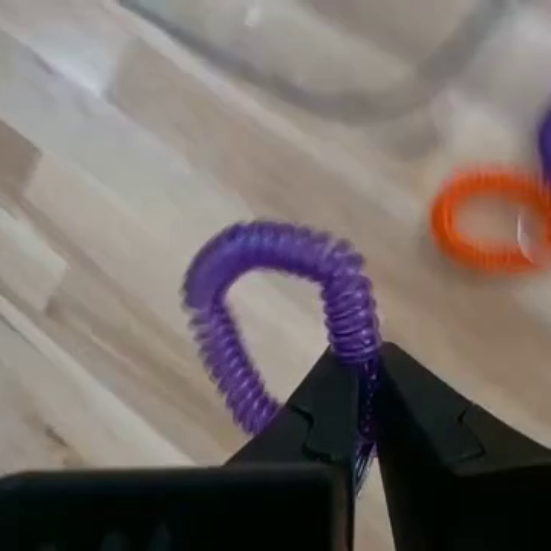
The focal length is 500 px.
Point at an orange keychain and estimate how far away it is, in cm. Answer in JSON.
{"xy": [490, 257], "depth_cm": 21.4}
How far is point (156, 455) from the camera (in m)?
0.269
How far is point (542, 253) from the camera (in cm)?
20.9
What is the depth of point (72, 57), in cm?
27.6
